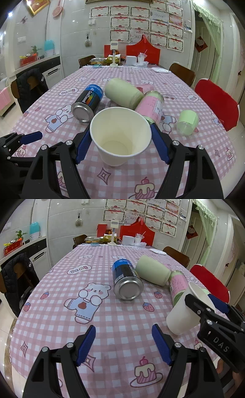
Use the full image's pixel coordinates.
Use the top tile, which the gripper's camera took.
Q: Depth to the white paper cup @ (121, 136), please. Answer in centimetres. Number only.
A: 14.4
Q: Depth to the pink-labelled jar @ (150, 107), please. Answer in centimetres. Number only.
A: 19.8
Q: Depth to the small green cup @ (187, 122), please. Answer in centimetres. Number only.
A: 17.9
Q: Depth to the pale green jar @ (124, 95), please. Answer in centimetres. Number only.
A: 26.5
